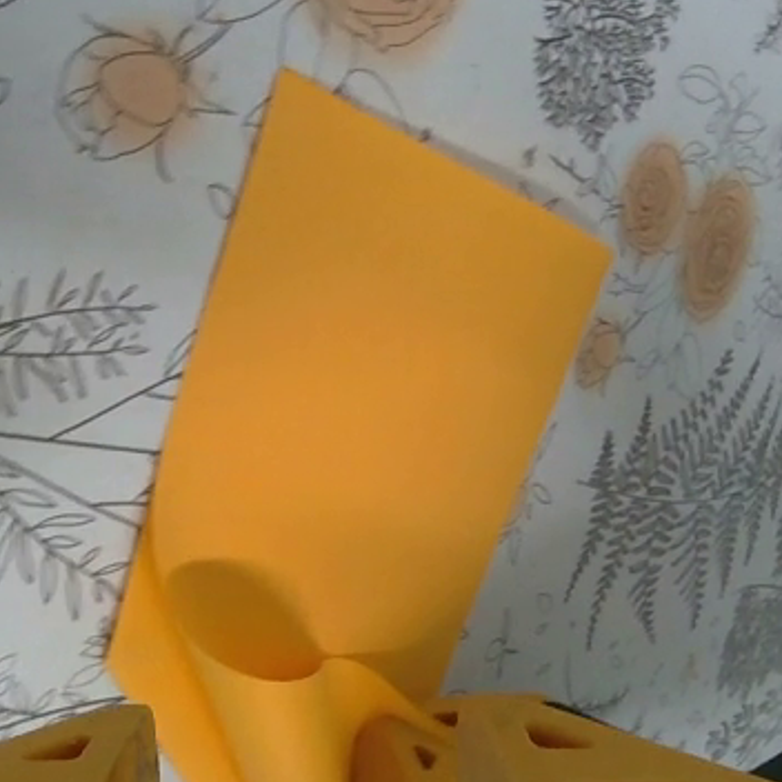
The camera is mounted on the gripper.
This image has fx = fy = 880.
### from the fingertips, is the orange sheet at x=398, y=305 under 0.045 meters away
no

